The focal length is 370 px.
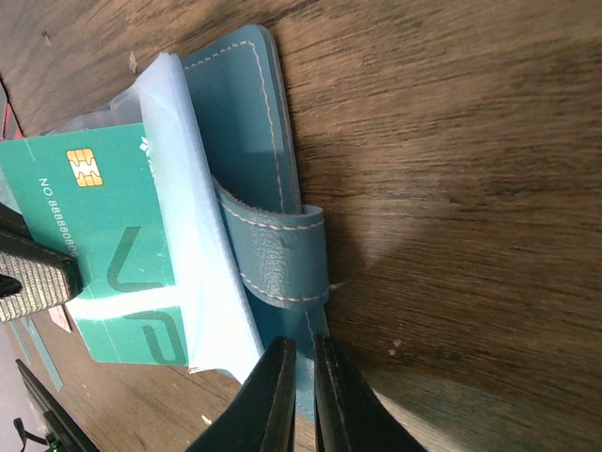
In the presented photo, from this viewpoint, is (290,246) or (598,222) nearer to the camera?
(598,222)

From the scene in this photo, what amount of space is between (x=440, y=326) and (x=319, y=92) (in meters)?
0.05

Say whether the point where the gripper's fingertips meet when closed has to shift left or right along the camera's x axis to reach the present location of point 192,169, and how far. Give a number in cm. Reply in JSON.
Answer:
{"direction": "left", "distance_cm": 2.6}

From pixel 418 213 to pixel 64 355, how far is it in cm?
39.5

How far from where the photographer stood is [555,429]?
0.07 meters

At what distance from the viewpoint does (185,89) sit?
7.9 centimetres

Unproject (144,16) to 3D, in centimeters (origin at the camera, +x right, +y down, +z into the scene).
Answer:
(-4.7, -6.4, 11.0)

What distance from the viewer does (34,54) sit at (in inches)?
7.03

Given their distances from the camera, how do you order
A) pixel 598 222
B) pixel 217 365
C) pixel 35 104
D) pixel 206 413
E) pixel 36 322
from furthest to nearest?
pixel 36 322
pixel 35 104
pixel 206 413
pixel 217 365
pixel 598 222

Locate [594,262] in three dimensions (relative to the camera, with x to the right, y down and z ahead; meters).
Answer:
(0.044, 0.005, 0.054)

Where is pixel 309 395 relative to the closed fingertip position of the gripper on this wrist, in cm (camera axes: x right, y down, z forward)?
(0.1, 1.0, 0.1)

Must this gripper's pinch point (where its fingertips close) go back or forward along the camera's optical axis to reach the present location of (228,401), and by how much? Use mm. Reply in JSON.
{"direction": "forward", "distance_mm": 53}

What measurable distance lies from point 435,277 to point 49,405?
0.61 metres

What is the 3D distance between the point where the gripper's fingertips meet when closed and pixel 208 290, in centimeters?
3.2

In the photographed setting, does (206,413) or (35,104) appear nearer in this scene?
(206,413)

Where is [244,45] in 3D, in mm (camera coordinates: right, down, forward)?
(-12, -40, 81)

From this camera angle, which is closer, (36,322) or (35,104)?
(35,104)

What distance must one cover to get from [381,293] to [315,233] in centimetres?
2.1

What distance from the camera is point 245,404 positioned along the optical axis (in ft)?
0.20

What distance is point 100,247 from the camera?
0.12m

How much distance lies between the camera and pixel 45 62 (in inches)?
6.75

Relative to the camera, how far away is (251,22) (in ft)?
0.28

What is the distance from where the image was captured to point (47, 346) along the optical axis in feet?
1.30

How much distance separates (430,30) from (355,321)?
0.06 m

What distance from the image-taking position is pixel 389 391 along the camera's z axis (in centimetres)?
8.8

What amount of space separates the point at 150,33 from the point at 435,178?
0.318 feet

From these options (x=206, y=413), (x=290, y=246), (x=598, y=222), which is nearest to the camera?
(x=598, y=222)
